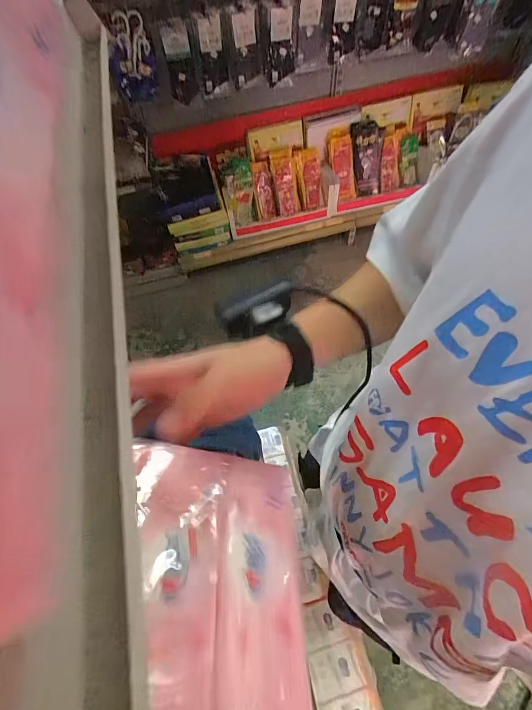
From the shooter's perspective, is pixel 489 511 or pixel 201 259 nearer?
pixel 489 511

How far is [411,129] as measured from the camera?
167.5 centimetres

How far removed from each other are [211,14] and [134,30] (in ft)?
0.87

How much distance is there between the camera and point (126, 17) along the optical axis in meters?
1.14

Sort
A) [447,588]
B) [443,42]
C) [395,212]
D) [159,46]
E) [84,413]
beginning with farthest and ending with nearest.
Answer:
[443,42] > [159,46] > [395,212] > [447,588] > [84,413]

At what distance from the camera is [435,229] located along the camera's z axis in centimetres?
30.1

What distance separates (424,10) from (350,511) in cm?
167.0

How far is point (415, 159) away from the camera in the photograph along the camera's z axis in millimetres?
1737

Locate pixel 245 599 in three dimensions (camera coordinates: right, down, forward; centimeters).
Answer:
(-1.3, 15.4, 23.1)

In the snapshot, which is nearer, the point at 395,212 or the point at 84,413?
the point at 84,413

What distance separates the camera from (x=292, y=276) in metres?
1.98

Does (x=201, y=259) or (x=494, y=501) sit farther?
(x=201, y=259)

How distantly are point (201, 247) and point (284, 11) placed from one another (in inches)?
36.26

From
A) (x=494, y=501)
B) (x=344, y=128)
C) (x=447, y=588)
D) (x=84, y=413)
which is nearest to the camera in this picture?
(x=84, y=413)

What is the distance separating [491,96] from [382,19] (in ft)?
2.26

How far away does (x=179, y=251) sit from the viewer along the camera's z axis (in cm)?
177.9

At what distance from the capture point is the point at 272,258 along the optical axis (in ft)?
6.20

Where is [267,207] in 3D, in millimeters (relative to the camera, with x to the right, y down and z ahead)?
(6, -705, 1754)

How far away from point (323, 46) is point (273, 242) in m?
0.77

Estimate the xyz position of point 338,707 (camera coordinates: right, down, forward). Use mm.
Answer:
(161, 786, 817)

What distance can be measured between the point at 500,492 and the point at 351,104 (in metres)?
1.79

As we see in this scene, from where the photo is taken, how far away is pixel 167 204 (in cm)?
157.4

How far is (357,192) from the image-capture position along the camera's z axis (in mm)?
1742
